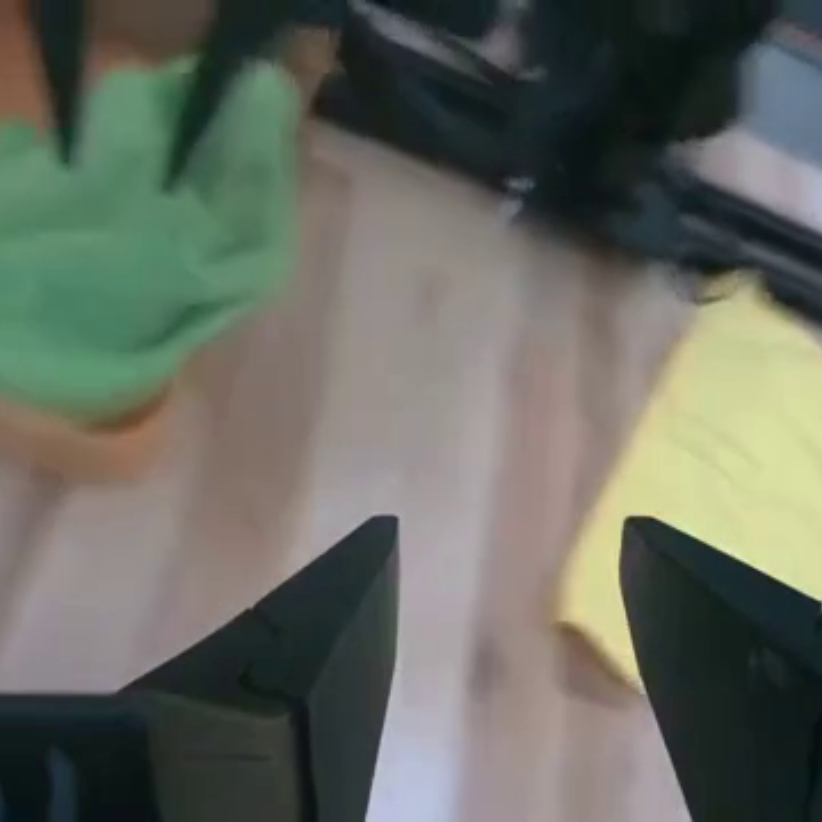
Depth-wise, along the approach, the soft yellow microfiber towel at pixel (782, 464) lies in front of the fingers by 309 mm.
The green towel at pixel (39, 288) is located 211 mm from the end effector's fingertips.
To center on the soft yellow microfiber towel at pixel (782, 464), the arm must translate right.
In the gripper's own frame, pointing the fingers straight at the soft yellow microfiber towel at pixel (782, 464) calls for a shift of 194 mm right and 128 mm down.
